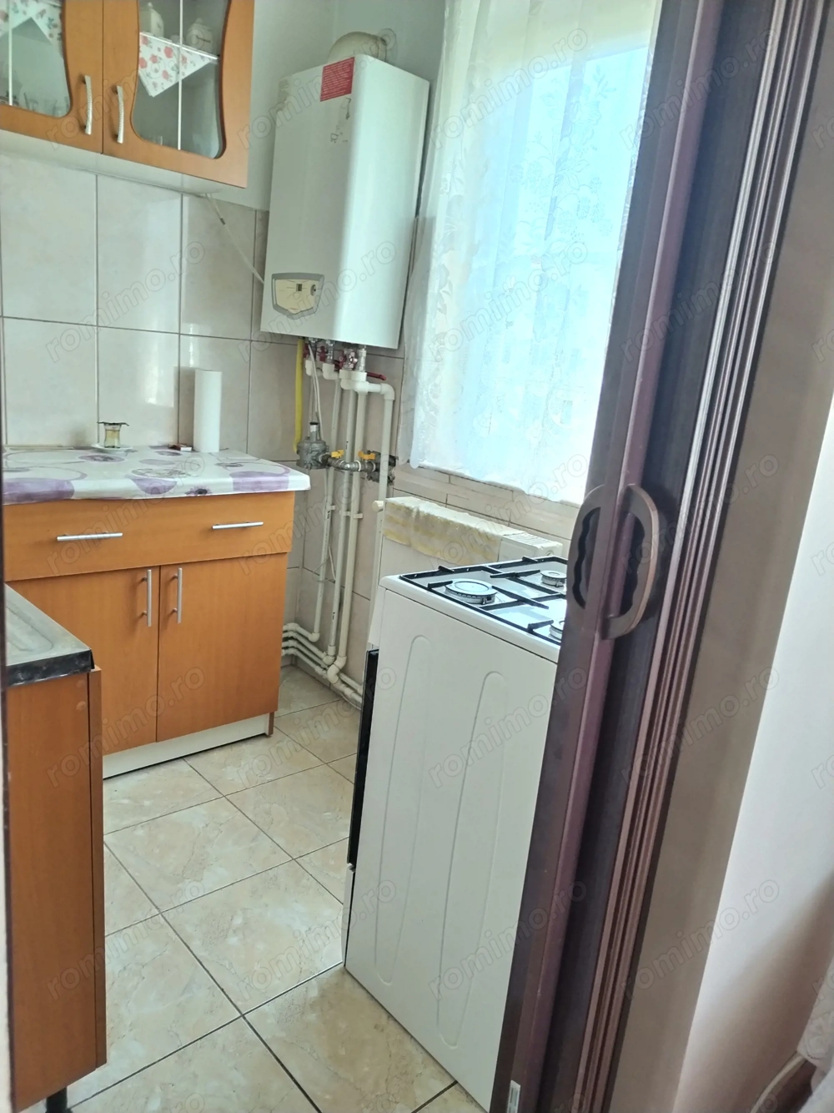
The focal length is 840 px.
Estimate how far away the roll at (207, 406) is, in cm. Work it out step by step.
Opposite edges: (208, 370), (206, 453)
Physical size ~ 26.2 cm
Apparent size = sqrt((208 - 206)**2 + (453 - 370)**2) = 83 px
Depth = focal length * physical size / apparent size = 840 * 26.2 / 83 = 265.2 cm
